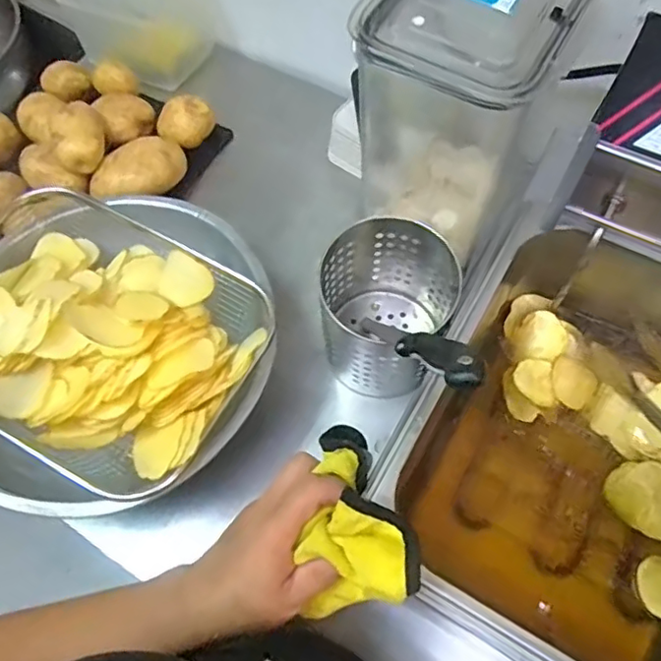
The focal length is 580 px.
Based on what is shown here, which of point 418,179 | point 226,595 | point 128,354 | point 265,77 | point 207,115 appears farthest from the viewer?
point 265,77

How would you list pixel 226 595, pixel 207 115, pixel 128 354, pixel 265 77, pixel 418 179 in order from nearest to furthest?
1. pixel 226 595
2. pixel 128 354
3. pixel 418 179
4. pixel 207 115
5. pixel 265 77

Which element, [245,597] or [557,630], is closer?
[245,597]

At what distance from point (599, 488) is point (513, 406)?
9.3 centimetres

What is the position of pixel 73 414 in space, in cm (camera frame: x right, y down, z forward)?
(-20.6, 6.7, 46.9)

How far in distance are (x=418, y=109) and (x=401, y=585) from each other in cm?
50.1

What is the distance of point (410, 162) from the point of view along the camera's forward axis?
62.4 centimetres

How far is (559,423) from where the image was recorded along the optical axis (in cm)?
49.9

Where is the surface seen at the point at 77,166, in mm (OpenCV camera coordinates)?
(-280, -181, 640)

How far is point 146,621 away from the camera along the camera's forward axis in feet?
1.17

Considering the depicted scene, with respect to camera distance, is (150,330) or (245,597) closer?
(245,597)

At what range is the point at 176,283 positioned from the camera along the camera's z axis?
525 millimetres

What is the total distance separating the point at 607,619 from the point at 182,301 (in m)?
0.44

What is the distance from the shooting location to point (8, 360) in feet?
1.61

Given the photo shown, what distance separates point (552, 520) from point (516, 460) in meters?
0.06

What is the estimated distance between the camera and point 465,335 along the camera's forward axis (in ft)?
1.45

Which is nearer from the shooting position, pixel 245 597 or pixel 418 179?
pixel 245 597

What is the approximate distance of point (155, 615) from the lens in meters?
0.36

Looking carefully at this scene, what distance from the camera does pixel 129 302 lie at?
484mm

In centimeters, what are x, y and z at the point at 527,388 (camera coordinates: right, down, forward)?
(17.2, 5.0, 51.0)

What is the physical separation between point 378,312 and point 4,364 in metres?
0.34

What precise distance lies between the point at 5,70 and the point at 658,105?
0.89 meters

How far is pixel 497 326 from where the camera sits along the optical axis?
54.3 cm
